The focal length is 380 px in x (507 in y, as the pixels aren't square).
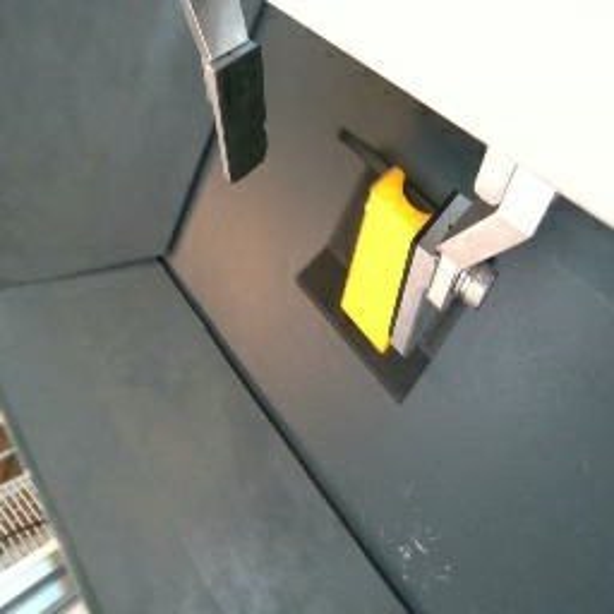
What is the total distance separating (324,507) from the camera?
0.361m

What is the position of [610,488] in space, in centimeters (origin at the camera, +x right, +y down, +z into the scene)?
(21.7, 9.5, 25.9)

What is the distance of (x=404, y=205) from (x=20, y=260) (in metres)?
0.446

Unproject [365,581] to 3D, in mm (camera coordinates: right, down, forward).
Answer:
(60, 188, 338)

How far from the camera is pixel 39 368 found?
41.3 centimetres

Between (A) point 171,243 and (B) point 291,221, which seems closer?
(B) point 291,221

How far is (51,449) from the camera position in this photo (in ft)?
1.248

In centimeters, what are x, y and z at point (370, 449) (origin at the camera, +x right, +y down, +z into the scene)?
(6.6, 10.0, 34.8)

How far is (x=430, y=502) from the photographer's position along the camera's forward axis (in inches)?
12.72

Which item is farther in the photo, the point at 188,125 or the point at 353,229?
the point at 188,125

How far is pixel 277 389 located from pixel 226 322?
8.3 cm

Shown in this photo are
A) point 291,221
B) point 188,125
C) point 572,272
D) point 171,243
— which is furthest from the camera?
point 171,243

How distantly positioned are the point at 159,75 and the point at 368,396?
0.316 metres

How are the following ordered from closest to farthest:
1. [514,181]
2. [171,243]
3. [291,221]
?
[514,181] < [291,221] < [171,243]

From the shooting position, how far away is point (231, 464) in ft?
1.234

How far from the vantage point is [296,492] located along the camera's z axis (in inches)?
14.39

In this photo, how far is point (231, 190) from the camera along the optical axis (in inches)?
15.96

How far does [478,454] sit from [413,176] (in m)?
0.178

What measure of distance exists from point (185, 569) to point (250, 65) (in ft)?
1.095

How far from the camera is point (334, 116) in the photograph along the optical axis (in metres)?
0.340

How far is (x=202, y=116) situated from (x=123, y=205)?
0.121 metres

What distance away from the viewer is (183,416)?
1.292ft

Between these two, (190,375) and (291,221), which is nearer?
(291,221)
